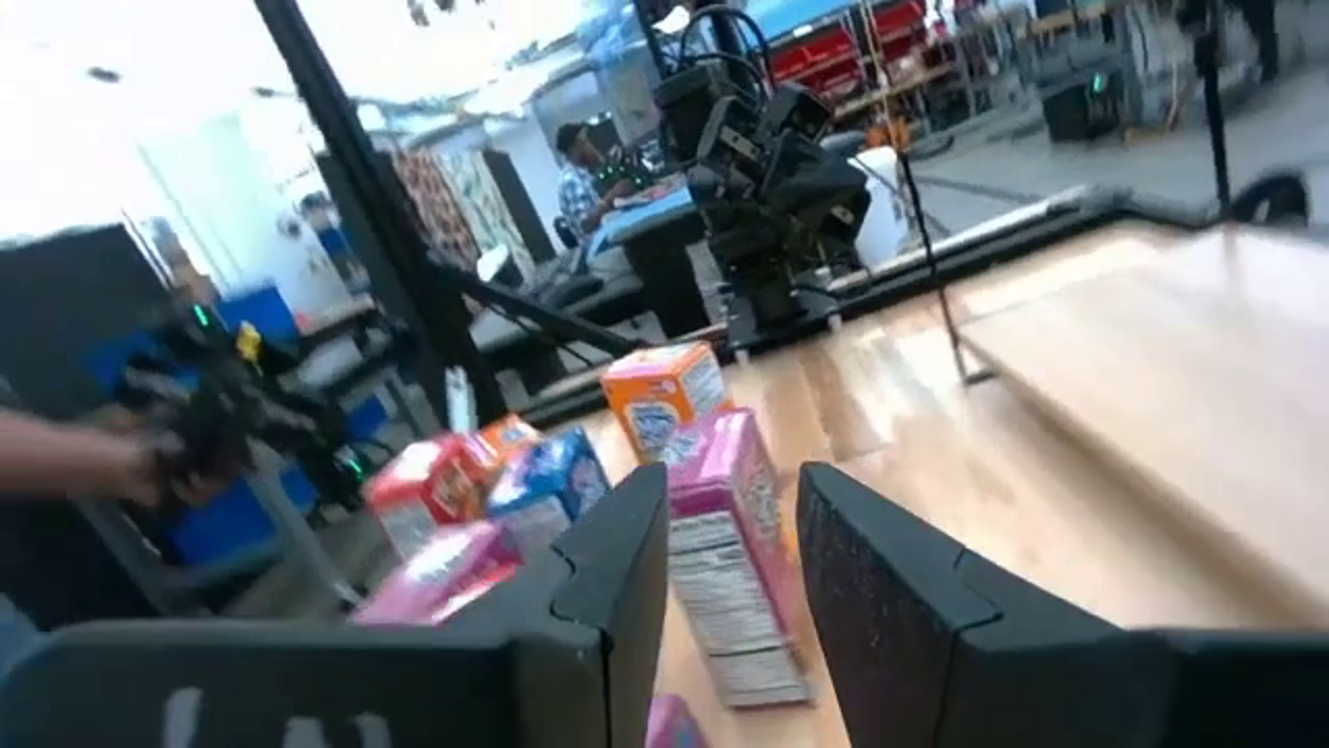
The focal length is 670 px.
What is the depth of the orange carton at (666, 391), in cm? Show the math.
Physical size: about 7.7 cm
Edges: (619, 419), (716, 364)
Apparent size = sqrt((716 - 619)^2 + (419 - 364)^2) = 112 px
Distance from the camera = focal length * physical size / apparent size = 670 * 7.7 / 112 = 46.1 cm
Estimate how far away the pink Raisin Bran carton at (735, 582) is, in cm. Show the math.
Physical size: about 12.6 cm
Edges: (699, 421), (763, 705)
Apparent size = sqrt((763 - 699)^2 + (705 - 421)^2) = 291 px
Distance from the camera = focal length * physical size / apparent size = 670 * 12.6 / 291 = 29.0 cm
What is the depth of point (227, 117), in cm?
332.4
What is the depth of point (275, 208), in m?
3.458
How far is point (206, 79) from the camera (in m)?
3.434
